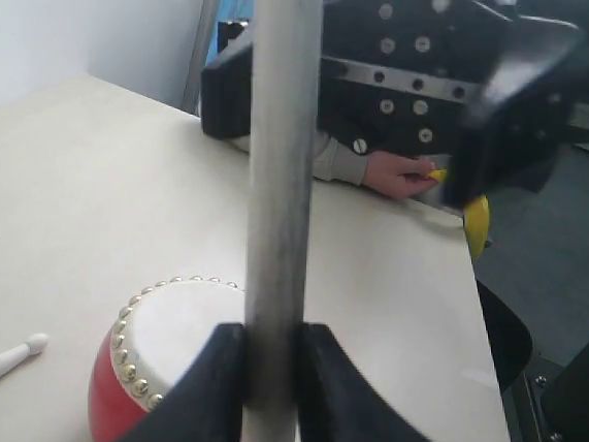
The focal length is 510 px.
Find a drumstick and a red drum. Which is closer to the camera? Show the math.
Drumstick: pixel (281, 155), depth: about 10.9 cm
Red drum: pixel (164, 342), depth: about 30.6 cm
Depths: 10.9 < 30.6
Answer: drumstick
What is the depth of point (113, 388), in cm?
29.5
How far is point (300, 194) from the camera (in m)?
0.112
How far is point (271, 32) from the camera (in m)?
0.104
